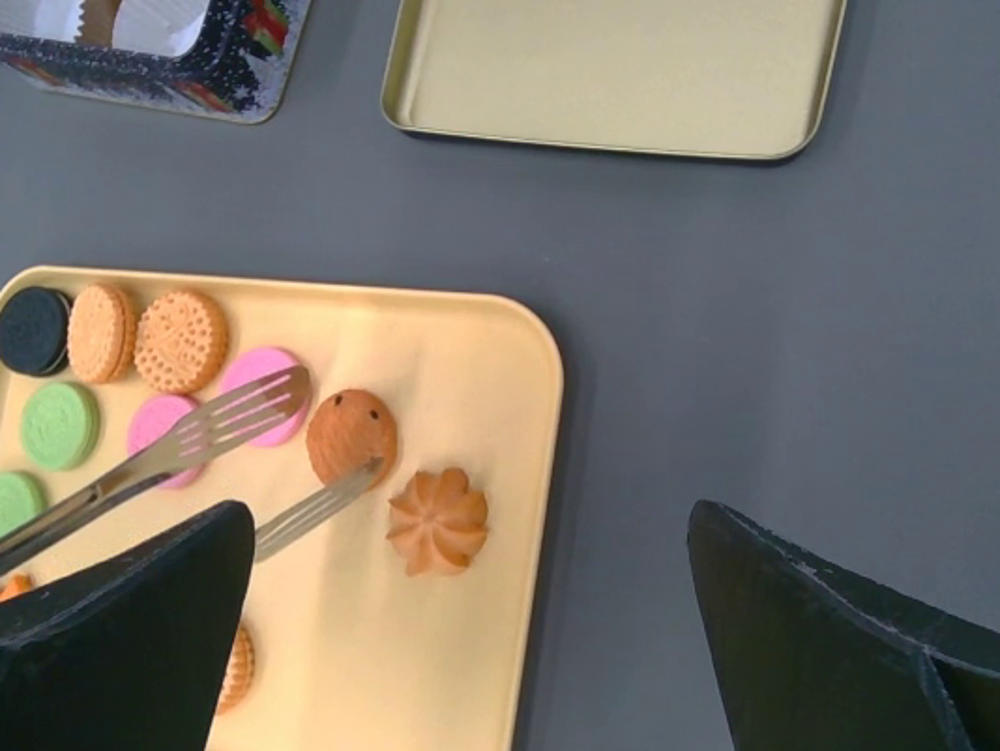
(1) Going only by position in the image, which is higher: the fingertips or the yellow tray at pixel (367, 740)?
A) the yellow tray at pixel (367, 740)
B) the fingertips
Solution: B
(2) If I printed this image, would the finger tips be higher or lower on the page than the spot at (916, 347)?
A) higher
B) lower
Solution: B
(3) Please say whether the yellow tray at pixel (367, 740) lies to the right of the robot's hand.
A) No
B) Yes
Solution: A
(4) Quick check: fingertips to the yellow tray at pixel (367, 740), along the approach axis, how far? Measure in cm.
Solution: 1.0 cm
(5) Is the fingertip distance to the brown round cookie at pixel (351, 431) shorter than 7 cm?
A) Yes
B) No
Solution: B
